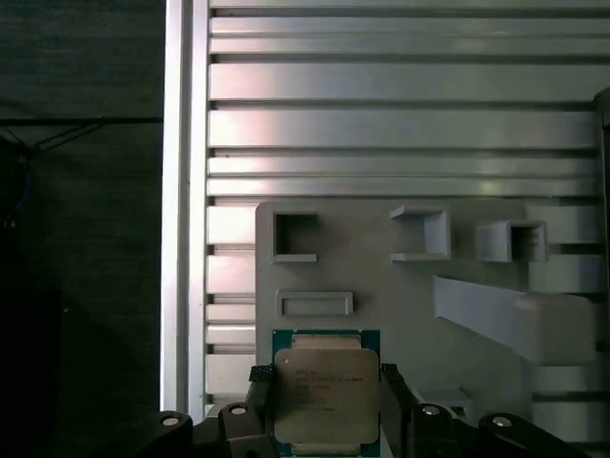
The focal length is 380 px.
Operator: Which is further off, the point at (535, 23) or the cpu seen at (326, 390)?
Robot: The point at (535, 23).
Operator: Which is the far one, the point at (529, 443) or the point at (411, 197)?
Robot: The point at (411, 197).
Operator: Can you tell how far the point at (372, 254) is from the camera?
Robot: 0.300 meters.
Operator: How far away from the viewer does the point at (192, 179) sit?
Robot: 0.310 meters.
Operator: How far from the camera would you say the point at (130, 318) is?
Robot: 1.124 meters.
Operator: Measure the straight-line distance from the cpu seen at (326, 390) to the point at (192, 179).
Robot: 0.216 meters.
